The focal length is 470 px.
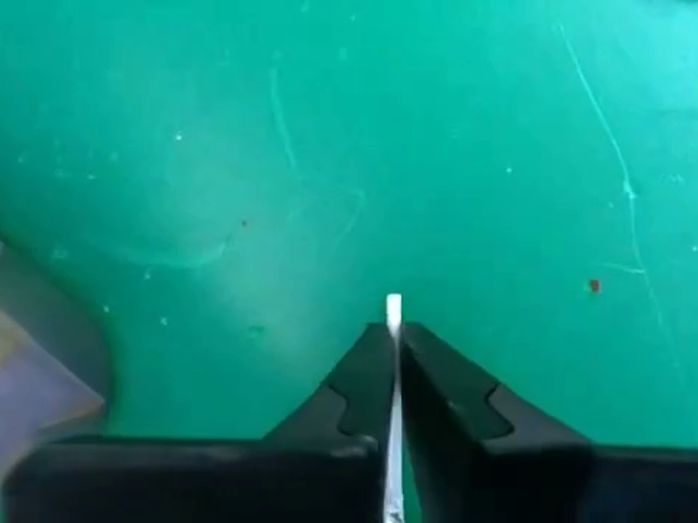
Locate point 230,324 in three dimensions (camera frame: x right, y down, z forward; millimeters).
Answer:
(-28, 15, 110)

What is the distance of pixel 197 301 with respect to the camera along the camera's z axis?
111 millimetres

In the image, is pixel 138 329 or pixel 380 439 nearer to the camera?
pixel 380 439

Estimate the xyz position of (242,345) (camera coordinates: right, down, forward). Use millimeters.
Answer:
(-25, 20, 109)

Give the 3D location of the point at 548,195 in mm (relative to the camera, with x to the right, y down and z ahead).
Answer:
(45, -15, 106)

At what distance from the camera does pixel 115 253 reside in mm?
115

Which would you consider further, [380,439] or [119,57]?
[119,57]

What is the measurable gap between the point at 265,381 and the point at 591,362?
7.2 centimetres

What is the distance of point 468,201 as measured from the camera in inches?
4.25

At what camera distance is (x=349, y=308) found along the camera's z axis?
10.8 cm

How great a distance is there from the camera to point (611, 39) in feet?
0.356

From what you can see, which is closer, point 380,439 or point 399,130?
point 380,439

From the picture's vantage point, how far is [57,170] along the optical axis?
11.8 centimetres

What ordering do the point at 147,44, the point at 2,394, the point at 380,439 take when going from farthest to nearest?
the point at 147,44 > the point at 2,394 > the point at 380,439

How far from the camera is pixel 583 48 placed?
109mm

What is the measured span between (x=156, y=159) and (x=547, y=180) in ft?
0.306

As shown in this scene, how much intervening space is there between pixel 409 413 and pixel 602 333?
0.153 feet

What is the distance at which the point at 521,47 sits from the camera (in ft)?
0.362

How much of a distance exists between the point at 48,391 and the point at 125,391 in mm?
17

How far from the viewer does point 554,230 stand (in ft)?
0.346

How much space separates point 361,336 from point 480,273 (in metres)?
0.031

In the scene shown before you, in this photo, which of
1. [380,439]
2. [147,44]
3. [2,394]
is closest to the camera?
[380,439]

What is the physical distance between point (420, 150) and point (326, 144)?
0.022 metres
